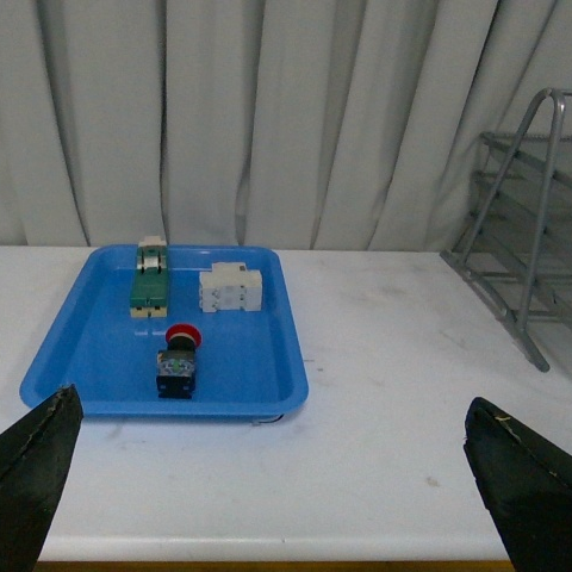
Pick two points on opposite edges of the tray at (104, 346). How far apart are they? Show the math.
Actual size ≈ 26.5 cm
Edges: (51, 326), (297, 335)
Size in the image = √((297 − 51)² + (335 − 326)²) = 246 px
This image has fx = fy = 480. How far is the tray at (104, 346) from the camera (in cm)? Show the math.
Distance = focal length × actual size / size in the image = 480 × 26.5 / 246 = 51.7 cm
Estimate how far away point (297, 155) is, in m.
0.648
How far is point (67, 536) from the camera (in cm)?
34.3
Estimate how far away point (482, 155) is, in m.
0.651
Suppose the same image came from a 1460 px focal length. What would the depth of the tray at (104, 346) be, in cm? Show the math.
Distance = focal length × actual size / size in the image = 1460 × 26.5 / 246 = 157.3 cm
